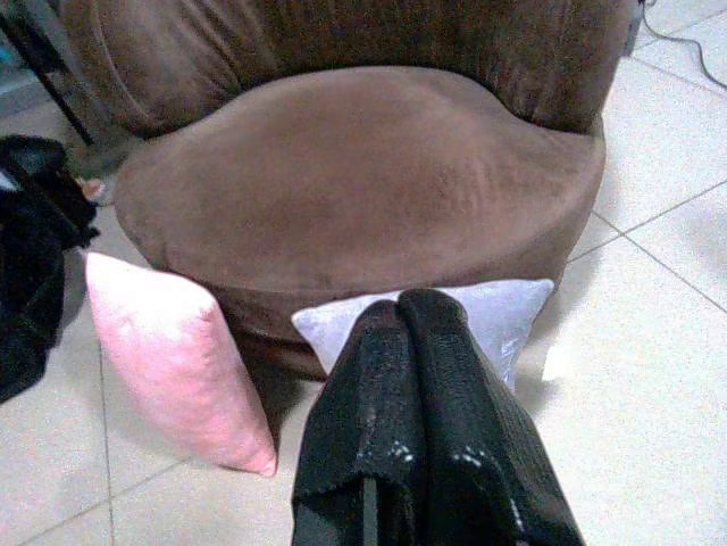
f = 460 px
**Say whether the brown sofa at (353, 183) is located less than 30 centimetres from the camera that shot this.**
No.

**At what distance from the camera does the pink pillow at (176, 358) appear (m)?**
Approximately 0.598 metres.

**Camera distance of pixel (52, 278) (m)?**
The depth is 1.107 metres.

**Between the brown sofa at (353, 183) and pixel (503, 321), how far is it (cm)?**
They're about 26.8 centimetres apart.

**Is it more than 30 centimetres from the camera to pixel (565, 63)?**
Yes.

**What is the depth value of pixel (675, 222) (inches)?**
Its depth is about 39.3 inches.

